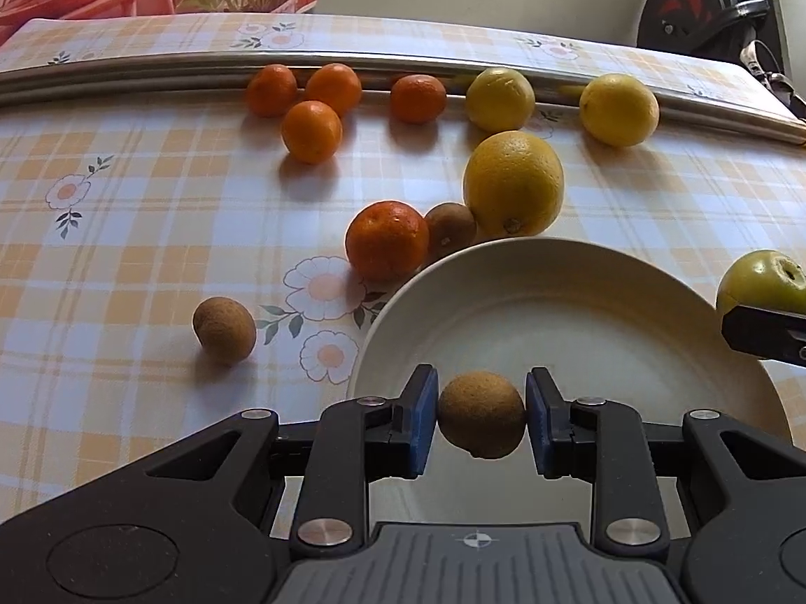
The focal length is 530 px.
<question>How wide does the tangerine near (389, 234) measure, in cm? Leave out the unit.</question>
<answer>3.8</answer>
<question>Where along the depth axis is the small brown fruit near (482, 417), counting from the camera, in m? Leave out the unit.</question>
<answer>0.134</answer>
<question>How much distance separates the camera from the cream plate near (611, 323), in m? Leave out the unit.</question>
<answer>0.255</answer>
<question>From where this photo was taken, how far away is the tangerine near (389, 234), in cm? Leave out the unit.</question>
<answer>23.2</answer>
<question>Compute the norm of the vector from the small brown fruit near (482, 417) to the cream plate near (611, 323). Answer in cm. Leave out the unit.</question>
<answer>13.7</answer>
